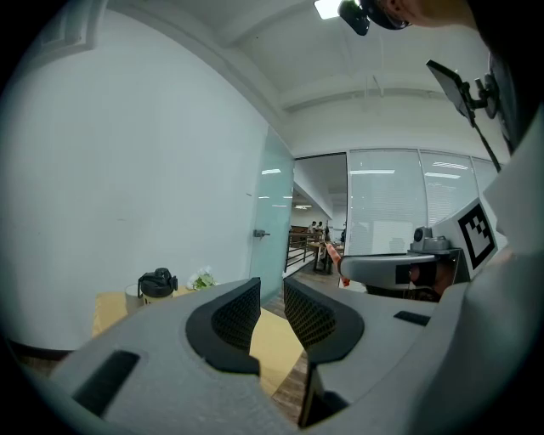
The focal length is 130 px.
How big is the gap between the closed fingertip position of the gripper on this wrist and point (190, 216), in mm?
935

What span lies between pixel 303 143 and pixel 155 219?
2332mm

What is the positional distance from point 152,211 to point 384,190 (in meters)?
2.370

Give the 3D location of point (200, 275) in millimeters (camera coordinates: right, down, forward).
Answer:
(-353, 293, 548)

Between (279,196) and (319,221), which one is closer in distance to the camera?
(279,196)

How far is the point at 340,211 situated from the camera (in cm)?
312.8

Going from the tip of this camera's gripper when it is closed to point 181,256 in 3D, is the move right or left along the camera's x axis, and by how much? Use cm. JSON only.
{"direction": "left", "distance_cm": 64.4}

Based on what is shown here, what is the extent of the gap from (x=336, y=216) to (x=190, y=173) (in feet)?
10.915

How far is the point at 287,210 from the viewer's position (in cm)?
199.0

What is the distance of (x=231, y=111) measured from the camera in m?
1.031

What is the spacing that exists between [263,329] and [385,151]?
92.56 inches

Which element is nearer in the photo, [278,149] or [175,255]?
[175,255]

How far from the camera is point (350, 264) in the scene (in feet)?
0.384

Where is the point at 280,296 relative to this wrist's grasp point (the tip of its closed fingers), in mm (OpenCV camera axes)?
(119, 1231, 1748)

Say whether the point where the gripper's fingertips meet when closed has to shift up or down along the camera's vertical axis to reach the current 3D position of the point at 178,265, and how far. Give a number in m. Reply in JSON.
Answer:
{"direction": "down", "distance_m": 0.292}

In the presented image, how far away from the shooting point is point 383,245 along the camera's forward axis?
4.306ft

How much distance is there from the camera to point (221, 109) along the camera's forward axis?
3.064 feet

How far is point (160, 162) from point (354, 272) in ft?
3.341

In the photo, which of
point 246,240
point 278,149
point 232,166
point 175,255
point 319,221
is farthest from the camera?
point 319,221

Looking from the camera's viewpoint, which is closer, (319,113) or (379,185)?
(379,185)

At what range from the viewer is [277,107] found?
195.8cm

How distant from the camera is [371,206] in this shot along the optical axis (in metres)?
1.456

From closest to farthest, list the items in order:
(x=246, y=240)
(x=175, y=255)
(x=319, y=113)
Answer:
(x=175, y=255) → (x=246, y=240) → (x=319, y=113)

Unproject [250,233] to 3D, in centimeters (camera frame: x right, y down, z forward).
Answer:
(-23.7, 18.7, 137.7)

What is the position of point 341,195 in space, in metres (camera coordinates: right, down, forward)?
(1.719, -0.506, 2.947)

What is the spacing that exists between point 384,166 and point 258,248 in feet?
6.609

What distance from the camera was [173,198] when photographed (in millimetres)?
724
